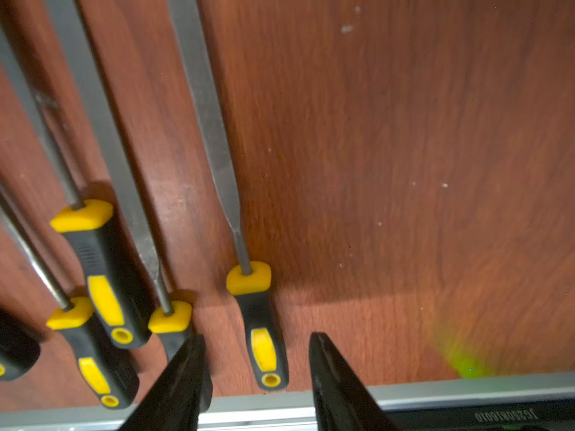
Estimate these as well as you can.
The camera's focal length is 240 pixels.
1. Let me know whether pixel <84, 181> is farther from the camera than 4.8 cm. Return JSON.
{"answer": true}
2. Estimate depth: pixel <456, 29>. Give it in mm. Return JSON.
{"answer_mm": 69}
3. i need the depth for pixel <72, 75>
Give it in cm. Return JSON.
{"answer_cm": 6.0}
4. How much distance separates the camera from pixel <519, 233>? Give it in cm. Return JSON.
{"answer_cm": 10.5}
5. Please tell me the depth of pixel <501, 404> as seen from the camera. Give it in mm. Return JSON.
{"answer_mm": 156}
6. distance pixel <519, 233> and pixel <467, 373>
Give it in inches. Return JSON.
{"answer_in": 3.5}
